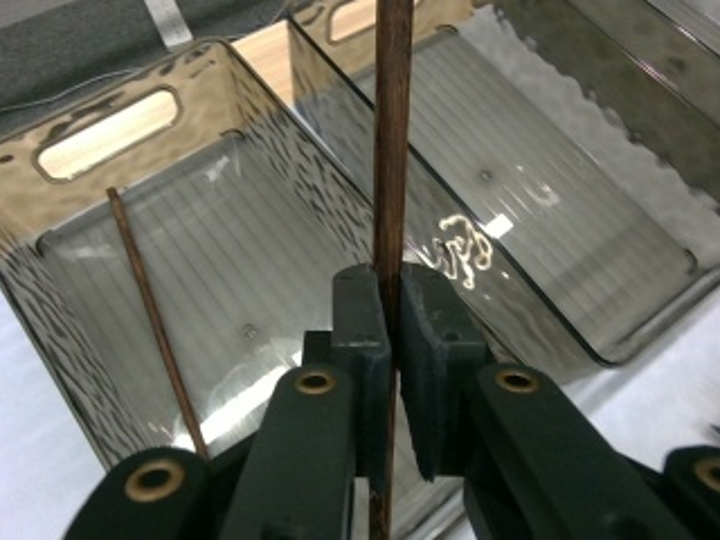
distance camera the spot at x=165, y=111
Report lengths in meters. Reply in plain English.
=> From the viewpoint of this photo, the spot at x=165, y=111 is 0.282 meters away.
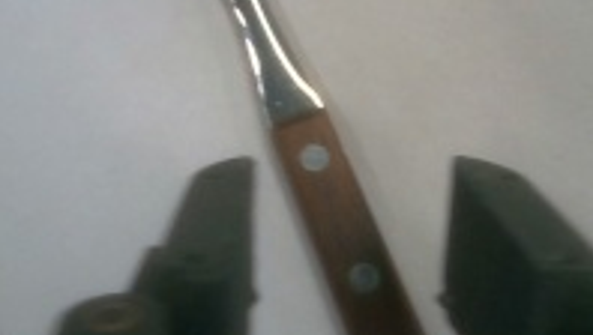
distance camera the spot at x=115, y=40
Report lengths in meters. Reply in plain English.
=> From the viewpoint of this photo, the spot at x=115, y=40 is 0.156 meters away.
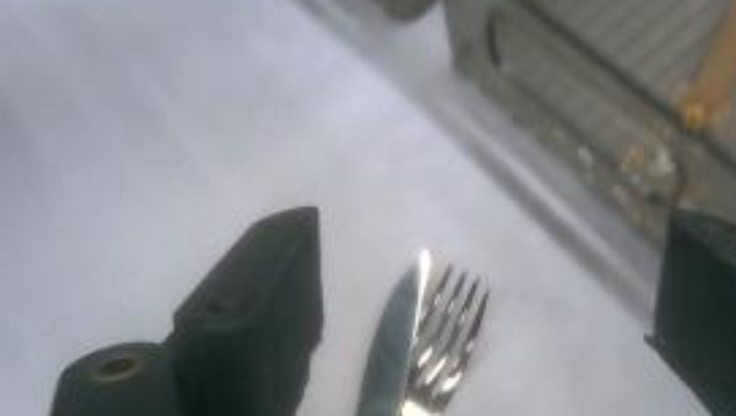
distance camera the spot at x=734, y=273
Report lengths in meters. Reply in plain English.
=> From the viewpoint of this photo, the spot at x=734, y=273 is 0.073 meters away.
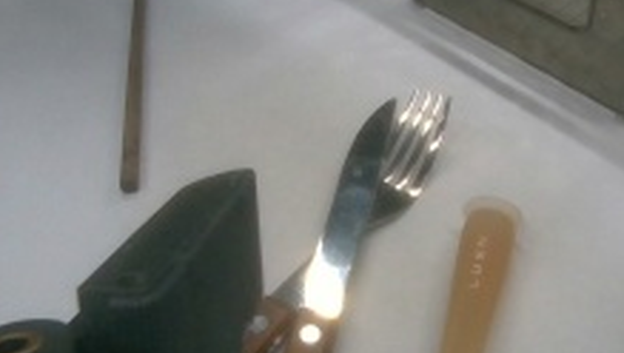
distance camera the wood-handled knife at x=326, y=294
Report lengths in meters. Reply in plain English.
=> From the viewpoint of this photo, the wood-handled knife at x=326, y=294 is 0.207 meters away.
